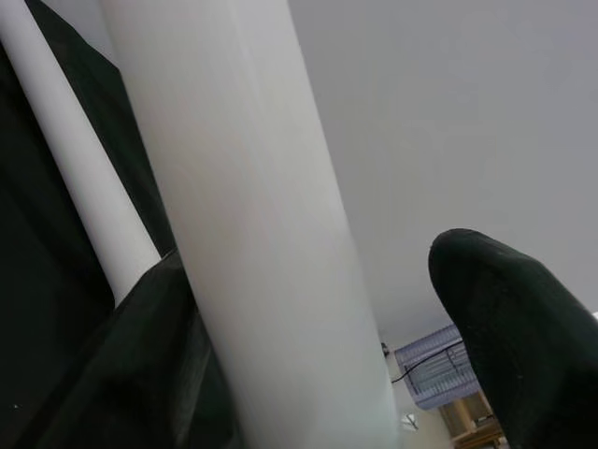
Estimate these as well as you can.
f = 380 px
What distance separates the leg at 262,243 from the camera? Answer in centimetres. The camera is 6.4 centimetres from the leg at 262,243.
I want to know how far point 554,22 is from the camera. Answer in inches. It's roughly 17.3 inches from the lens.
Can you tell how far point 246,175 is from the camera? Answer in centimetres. The depth is 6.2 centimetres.
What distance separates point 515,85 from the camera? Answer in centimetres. It's 48.6 centimetres away.
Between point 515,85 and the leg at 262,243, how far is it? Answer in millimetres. roughly 537 millimetres
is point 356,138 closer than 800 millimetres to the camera Yes.
